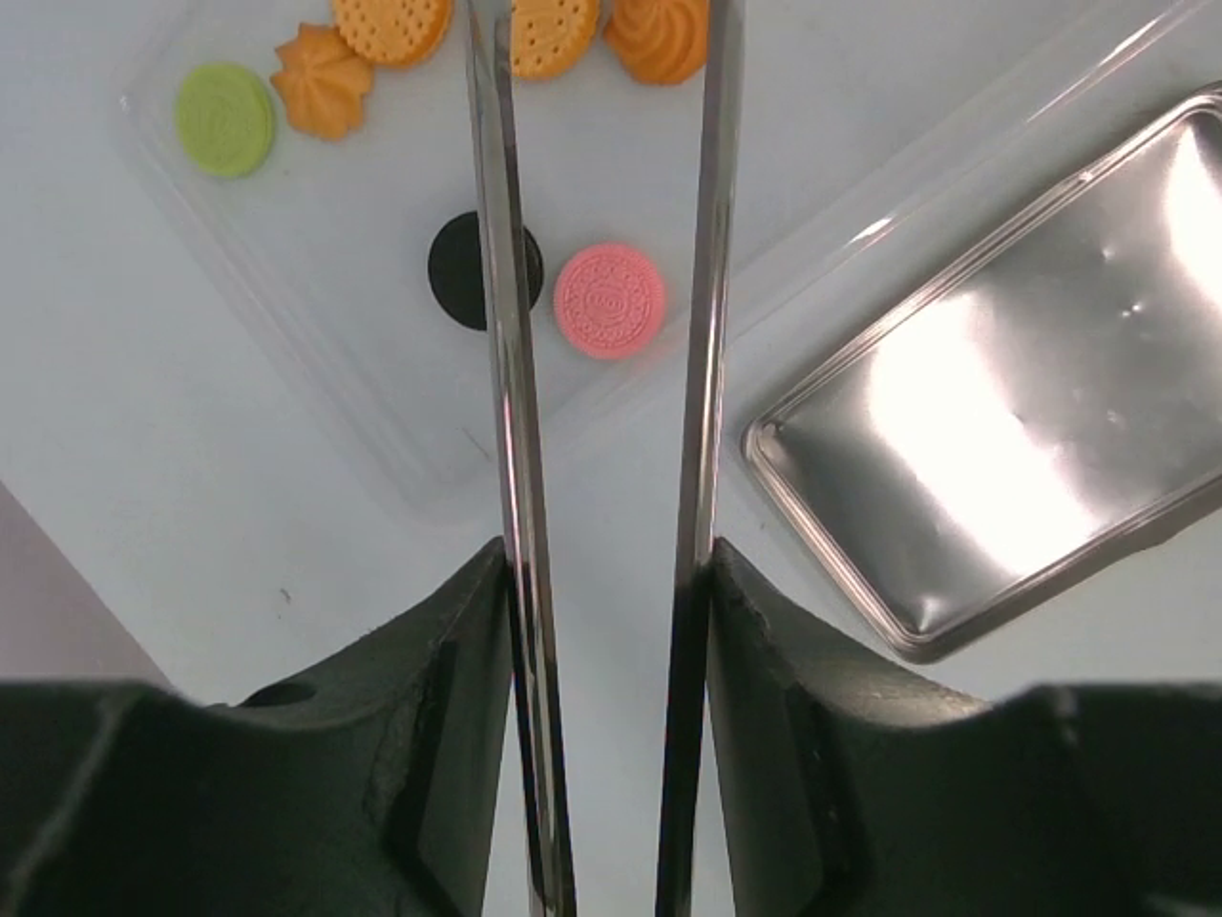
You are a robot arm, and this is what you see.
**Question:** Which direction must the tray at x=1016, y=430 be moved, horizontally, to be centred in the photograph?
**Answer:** left

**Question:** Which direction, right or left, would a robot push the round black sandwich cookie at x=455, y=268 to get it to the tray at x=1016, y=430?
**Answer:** right

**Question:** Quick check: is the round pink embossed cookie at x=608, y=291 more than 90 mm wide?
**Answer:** no

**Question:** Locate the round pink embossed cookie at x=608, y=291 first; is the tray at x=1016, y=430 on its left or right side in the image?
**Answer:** right

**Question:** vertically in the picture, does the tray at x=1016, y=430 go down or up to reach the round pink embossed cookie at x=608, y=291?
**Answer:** up

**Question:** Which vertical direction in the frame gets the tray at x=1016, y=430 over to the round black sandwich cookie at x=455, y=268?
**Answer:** up

